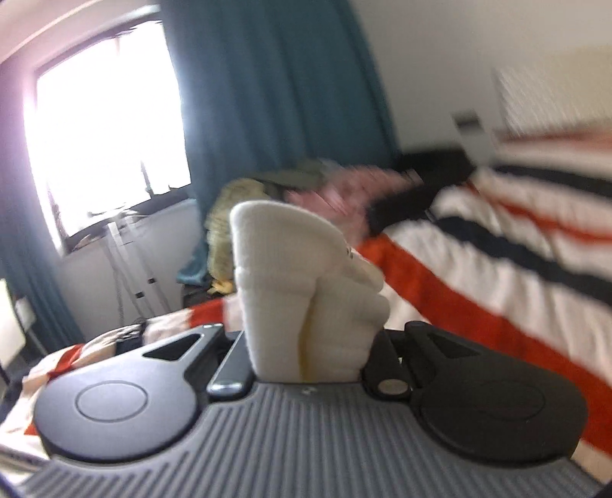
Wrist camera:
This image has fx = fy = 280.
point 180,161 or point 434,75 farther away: point 180,161
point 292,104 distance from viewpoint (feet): 5.3
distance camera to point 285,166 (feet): 5.5
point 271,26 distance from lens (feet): 4.8
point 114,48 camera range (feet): 4.3
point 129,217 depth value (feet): 4.6
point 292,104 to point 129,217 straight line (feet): 3.9
